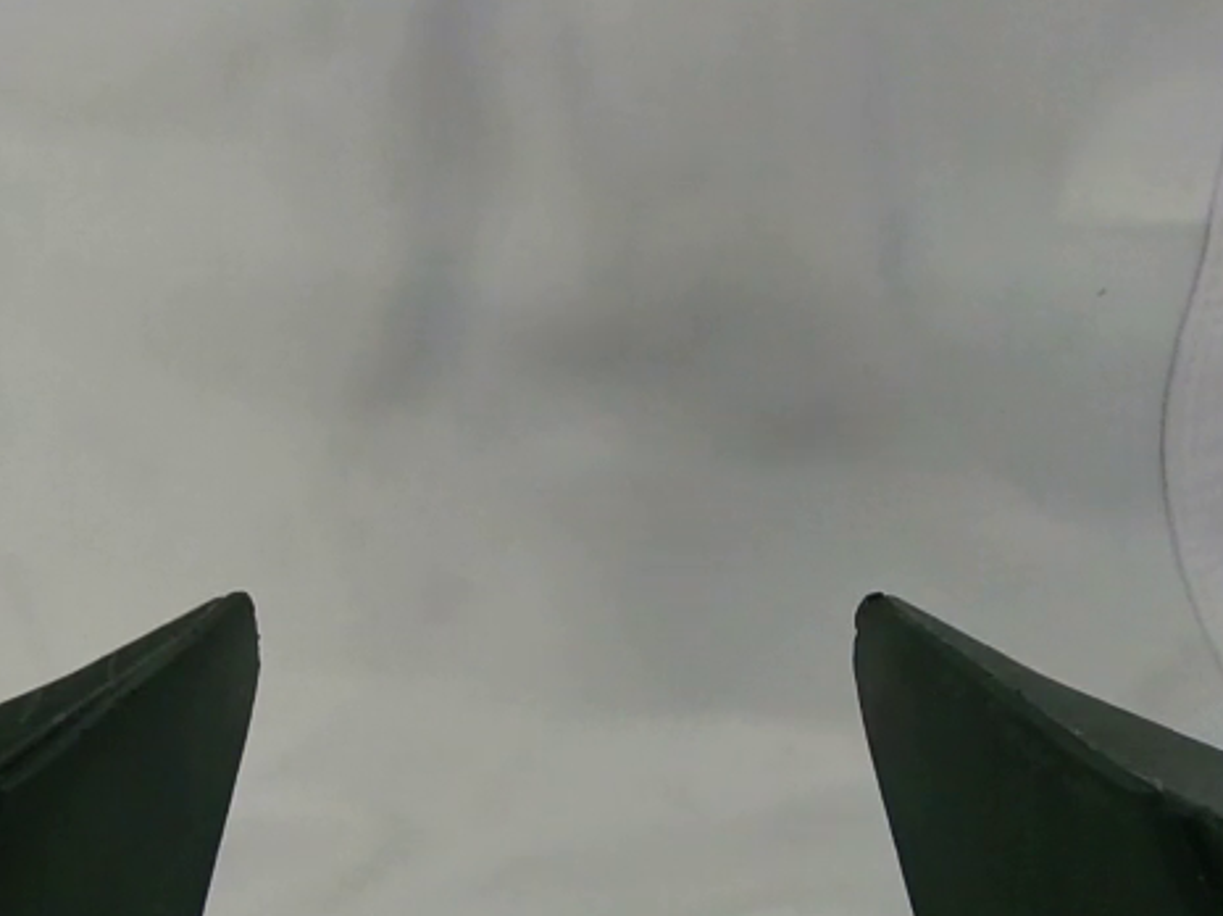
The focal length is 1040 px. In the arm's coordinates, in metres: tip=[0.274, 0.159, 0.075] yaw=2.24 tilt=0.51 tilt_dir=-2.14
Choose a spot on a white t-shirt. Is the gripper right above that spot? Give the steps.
White t-shirt: pixel (561, 267)
Going straight down, the gripper lands at: (614, 458)
Gap right in the picture ≈ -0.011 m
Gap up in the picture ≈ 0.038 m
Picture right, in the arm's axes = (cos(yaw), sin(yaw)) = (cos(2.24), sin(2.24)) = (-0.620, 0.784)
Picture up, in the arm's axes = (-sin(yaw), cos(yaw)) = (-0.784, -0.620)
Move = gap right · picture right + gap up · picture up = -0.011 · (-0.620, 0.784) + 0.038 · (-0.784, -0.620) = (-0.023, -0.032) m
Goal = tip + move = (0.274, 0.159) + (-0.023, -0.032) = (0.251, 0.127) m
Distance to move = √((-0.023)² + (-0.032)²) = 0.039 m
Lined up (within 0.02 m)? 0.039 ≥ 0.02, so no
